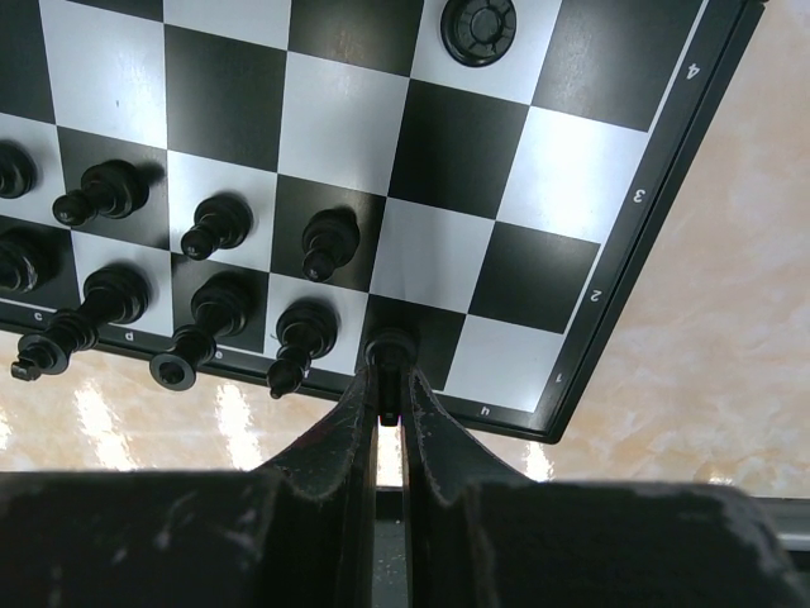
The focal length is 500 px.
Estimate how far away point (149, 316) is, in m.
0.17
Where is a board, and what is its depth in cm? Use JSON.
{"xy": [557, 166], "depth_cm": 13.3}
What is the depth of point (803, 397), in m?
0.18
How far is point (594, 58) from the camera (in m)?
0.12
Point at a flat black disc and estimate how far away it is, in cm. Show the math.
Pixel: (477, 25)
Opposite edges: (441, 33), (514, 33)
Size in the image = 514 - 441 = 73 px
Physical size ≈ 1.7 cm
Distance from the camera = focal length * physical size / size in the image = 500 * 1.7 / 73 = 11.6 cm
